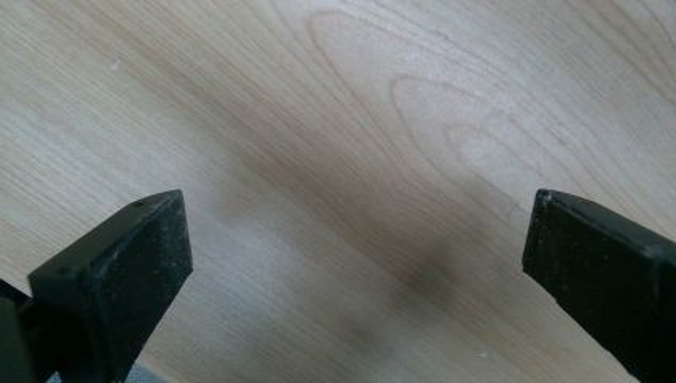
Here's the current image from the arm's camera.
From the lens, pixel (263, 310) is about 117 millimeters away.
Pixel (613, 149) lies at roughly 104 millimeters from the camera.
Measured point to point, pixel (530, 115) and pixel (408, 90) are 37 millimeters apart.
